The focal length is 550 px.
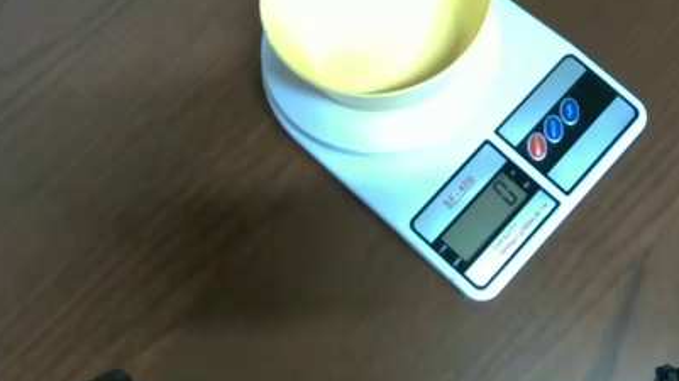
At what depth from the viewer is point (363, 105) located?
29.2cm

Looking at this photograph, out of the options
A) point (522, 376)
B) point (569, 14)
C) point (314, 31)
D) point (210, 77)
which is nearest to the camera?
point (522, 376)

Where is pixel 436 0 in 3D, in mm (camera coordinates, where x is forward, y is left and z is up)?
(316, -56, 109)

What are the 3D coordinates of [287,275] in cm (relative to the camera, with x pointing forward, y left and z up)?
(33.2, 3.0, -5.1)

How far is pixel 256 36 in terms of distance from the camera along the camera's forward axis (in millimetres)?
387

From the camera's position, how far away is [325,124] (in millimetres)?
314

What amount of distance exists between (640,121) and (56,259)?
1.206 feet

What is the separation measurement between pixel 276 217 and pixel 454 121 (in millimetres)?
123

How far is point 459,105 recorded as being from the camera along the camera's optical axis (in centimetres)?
30.8

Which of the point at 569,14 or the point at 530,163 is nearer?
the point at 530,163

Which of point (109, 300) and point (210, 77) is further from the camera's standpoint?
point (210, 77)

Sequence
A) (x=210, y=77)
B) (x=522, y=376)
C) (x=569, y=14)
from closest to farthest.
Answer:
(x=522, y=376) < (x=569, y=14) < (x=210, y=77)

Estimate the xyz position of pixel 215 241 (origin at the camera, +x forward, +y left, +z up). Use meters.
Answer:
(0.348, 0.075, -0.032)

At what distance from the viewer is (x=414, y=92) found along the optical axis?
27.1cm

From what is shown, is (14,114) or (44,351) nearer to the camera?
(44,351)

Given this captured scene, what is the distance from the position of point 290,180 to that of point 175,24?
14.8 cm

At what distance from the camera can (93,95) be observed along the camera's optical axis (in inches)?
15.70

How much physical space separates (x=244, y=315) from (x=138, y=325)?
0.218 feet

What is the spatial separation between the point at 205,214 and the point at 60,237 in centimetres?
9.7

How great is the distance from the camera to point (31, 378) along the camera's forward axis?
34.6 cm

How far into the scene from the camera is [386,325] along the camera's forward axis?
311 mm

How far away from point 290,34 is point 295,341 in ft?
0.567

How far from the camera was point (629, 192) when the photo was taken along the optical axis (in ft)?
1.002
